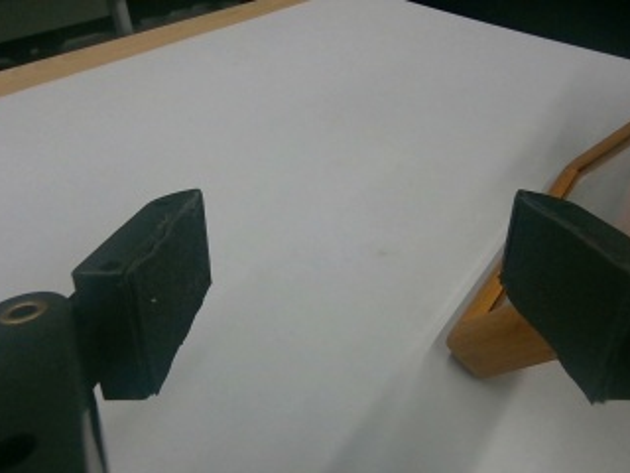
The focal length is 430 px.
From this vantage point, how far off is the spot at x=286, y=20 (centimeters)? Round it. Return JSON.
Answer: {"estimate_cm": 48}
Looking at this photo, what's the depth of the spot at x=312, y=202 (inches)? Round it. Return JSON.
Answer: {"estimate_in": 10}
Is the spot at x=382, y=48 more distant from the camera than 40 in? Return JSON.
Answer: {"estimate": false}
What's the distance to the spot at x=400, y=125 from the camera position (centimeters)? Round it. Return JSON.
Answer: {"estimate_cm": 33}
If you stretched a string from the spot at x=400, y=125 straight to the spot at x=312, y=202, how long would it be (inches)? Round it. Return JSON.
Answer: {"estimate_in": 5}
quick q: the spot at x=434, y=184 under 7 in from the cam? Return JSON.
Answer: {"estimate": false}
